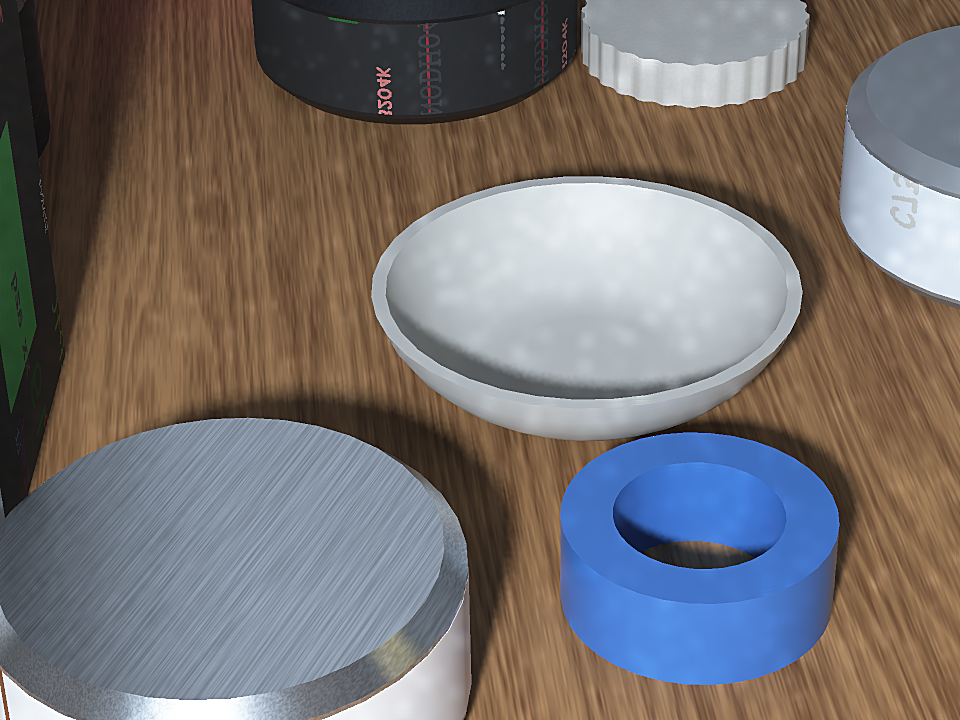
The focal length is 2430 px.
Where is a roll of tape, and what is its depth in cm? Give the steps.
Position in the image: (698, 605)
Endpoints: (560, 559), (836, 559)
Span in pixels = 836 - 560 = 276 px
Physical span ≈ 5.0 cm
Depth = focal length × physical span / span in pixels = 2430 × 5.0 / 276 = 44.0 cm
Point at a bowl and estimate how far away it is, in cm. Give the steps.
Position in the image: (586, 304)
Endpoints: (374, 308), (799, 308)
Span in pixels = 799 - 374 = 425 px
Physical span ≈ 8.7 cm
Depth = focal length × physical span / span in pixels = 2430 × 8.7 / 425 = 49.7 cm
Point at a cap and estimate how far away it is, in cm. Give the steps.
Position in the image: (695, 48)
Endpoints: (582, 54), (806, 54)
Span in pixels = 806 - 582 = 224 px
Physical span ≈ 5.8 cm
Depth = focal length × physical span / span in pixels = 2430 × 5.8 / 224 = 62.9 cm
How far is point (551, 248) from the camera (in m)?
0.542
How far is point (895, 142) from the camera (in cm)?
53.2
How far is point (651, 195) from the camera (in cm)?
53.9
